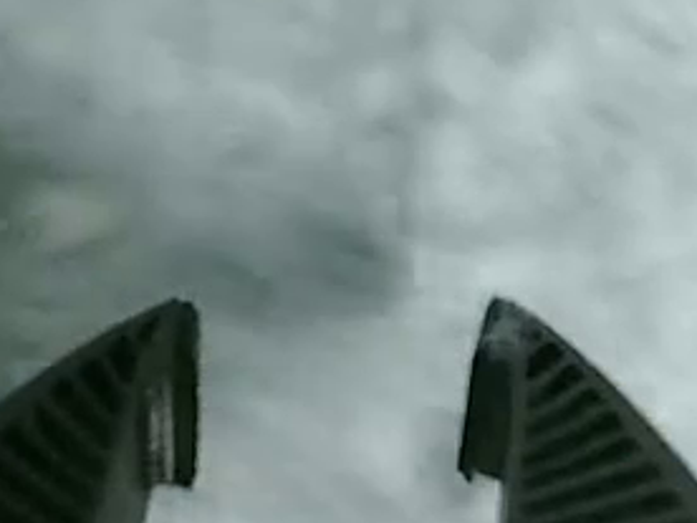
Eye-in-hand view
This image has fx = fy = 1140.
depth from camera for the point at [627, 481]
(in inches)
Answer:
4 inches
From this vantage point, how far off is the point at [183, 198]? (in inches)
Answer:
5 inches
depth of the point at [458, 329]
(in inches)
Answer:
6 inches
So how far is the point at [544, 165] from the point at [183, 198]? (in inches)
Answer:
2 inches
